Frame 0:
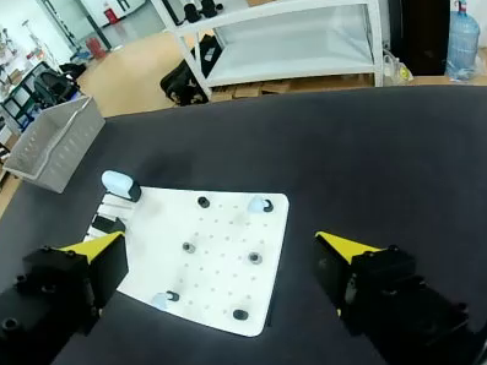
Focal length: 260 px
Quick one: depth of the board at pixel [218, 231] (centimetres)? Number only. 29.6
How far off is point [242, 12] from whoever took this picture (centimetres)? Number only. 109.8
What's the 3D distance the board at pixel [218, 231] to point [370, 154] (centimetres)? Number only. 20.2
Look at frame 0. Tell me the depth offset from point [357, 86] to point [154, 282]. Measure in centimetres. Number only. -105.5
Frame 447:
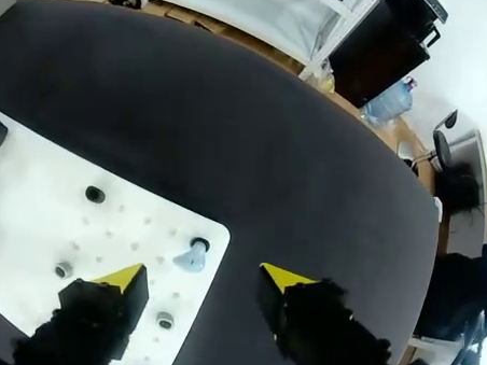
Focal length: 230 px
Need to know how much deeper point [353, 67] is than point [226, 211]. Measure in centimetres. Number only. 96.7
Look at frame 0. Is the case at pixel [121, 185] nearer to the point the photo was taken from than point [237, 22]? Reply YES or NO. YES.
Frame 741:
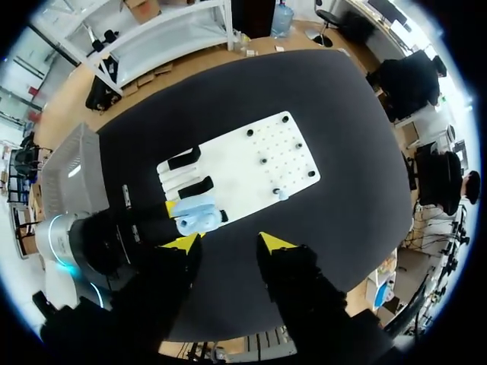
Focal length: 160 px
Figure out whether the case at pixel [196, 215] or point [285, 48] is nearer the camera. case at pixel [196, 215]
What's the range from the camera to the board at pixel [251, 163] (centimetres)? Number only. 29.9
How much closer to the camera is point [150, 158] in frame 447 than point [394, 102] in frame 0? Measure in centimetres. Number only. 15.2
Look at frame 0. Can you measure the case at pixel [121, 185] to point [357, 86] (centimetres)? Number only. 142.1
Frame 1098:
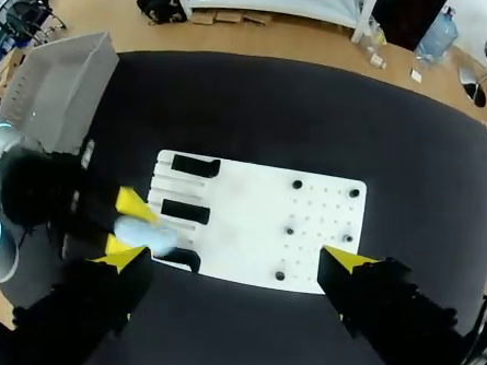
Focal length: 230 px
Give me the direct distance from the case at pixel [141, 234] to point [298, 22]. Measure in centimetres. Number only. 152.6
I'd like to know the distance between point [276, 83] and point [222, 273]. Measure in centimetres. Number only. 28.5
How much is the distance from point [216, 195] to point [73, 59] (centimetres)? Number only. 46.9
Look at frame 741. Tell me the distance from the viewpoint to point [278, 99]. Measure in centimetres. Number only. 31.6
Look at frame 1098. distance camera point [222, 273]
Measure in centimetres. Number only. 28.6
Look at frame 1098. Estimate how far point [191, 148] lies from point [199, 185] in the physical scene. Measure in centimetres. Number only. 5.7
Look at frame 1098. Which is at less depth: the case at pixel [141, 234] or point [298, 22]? case at pixel [141, 234]
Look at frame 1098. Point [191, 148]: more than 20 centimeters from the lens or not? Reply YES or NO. YES.
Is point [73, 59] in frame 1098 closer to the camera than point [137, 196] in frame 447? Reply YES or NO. NO.
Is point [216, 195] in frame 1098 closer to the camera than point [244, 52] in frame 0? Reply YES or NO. YES.
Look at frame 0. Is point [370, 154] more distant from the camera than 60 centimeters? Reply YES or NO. NO.
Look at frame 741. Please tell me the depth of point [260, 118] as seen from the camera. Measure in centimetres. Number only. 31.1
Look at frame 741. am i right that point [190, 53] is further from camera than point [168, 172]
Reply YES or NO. YES.
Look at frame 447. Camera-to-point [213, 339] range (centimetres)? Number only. 14.5
